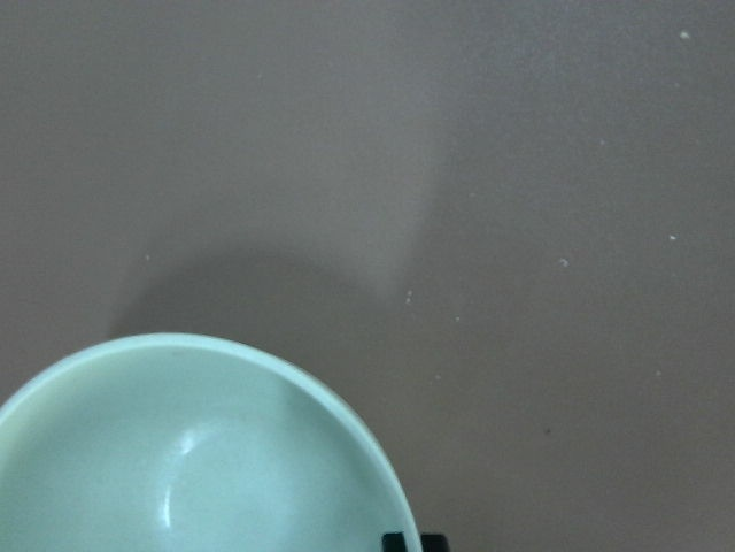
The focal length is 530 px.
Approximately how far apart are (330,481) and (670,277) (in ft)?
0.427

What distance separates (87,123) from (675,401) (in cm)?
22.9

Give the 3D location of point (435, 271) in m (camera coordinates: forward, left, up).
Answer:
(0.181, -0.023, 0.001)

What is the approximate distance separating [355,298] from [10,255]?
13.7 cm

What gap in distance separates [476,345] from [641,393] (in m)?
0.054

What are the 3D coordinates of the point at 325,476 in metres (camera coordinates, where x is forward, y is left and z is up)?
(0.181, 0.015, -0.069)

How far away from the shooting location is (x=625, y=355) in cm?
17.1

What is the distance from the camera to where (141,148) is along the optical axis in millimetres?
197

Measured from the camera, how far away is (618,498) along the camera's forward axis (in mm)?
172

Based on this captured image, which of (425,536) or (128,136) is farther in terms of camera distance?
(128,136)

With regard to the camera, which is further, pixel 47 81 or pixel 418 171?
pixel 47 81

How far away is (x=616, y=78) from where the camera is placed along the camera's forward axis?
0.171 meters

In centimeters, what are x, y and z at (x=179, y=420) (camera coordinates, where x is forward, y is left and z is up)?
(18.1, 6.4, -5.0)

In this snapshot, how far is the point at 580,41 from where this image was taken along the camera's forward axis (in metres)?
0.173

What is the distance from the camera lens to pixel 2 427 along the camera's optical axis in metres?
0.168

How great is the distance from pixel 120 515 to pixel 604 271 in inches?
7.18

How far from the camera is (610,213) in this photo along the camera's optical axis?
17.2 cm

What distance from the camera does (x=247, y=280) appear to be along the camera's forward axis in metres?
0.191

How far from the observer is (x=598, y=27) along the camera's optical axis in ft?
0.565

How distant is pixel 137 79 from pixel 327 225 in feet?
0.299

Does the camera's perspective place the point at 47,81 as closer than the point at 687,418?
No
